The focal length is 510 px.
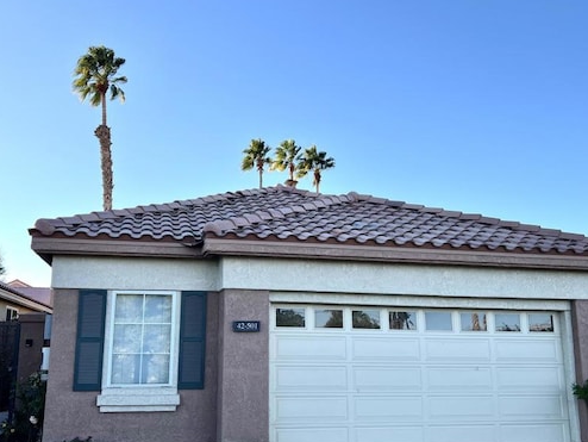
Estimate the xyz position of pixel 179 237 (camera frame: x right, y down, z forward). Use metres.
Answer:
(-1.88, 0.28, 8.23)

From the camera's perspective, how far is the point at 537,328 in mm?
9496

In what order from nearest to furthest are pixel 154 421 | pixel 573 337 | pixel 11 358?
pixel 154 421 → pixel 573 337 → pixel 11 358

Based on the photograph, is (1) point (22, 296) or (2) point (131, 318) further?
(1) point (22, 296)

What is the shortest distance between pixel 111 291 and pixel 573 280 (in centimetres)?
808

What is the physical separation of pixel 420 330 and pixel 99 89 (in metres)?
20.4

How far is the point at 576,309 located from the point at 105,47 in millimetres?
22350

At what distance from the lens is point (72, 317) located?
792 cm

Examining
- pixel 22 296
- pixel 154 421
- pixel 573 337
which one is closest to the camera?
pixel 154 421

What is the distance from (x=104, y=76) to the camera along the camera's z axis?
23.7 metres

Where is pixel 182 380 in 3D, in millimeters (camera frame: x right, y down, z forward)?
(-1799, 2580, 8054)

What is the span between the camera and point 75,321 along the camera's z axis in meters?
7.92

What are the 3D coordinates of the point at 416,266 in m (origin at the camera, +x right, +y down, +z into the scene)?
(2.08, 0.78, 8.90)

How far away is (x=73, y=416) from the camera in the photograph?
7.58m

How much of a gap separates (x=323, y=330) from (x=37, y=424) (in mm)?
4960

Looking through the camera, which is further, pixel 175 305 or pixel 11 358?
pixel 11 358

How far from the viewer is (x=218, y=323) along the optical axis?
27.5 feet

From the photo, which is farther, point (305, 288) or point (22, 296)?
point (22, 296)

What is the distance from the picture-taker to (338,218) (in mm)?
10059

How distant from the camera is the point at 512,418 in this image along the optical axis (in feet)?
29.4

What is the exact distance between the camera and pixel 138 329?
8.16 m

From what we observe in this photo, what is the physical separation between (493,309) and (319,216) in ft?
11.6

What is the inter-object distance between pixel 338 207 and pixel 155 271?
443cm
